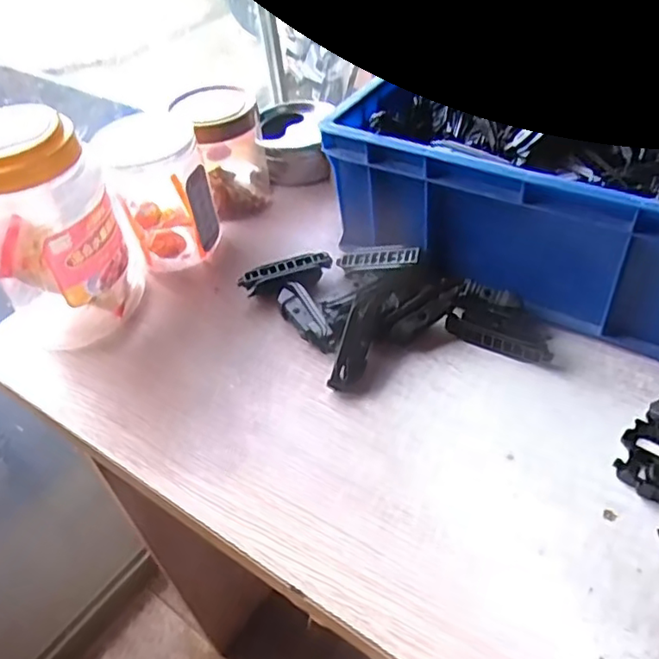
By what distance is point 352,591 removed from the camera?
0.348 metres

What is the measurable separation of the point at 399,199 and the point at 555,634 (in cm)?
31.1

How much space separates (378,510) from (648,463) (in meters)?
0.169

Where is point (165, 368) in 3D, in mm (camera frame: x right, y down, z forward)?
(-132, 31, 490)

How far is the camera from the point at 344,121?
19.33 inches

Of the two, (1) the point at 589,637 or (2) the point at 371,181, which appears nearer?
(1) the point at 589,637

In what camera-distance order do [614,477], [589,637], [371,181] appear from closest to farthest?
[589,637] → [614,477] → [371,181]

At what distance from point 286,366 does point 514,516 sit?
0.194m

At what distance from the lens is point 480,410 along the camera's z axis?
428 millimetres

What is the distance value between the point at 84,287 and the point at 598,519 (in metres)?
0.393

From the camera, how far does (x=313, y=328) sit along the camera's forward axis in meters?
0.467

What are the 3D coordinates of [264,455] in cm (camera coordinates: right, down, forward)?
(-4.4, 8.6, 41.8)

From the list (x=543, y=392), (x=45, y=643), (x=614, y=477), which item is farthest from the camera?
(x=45, y=643)

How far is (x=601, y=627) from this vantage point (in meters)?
0.323

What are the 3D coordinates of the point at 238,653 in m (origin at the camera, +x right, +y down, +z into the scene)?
(-0.154, 0.548, 1.034)

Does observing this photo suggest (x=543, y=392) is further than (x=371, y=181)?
No

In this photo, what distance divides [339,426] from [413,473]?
0.204ft

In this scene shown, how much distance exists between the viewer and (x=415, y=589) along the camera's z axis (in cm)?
34.6

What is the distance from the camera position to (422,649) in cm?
32.4

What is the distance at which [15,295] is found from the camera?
1.659ft

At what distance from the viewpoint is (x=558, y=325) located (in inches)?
18.36

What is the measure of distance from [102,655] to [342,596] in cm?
93.4

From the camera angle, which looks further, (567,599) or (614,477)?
(614,477)
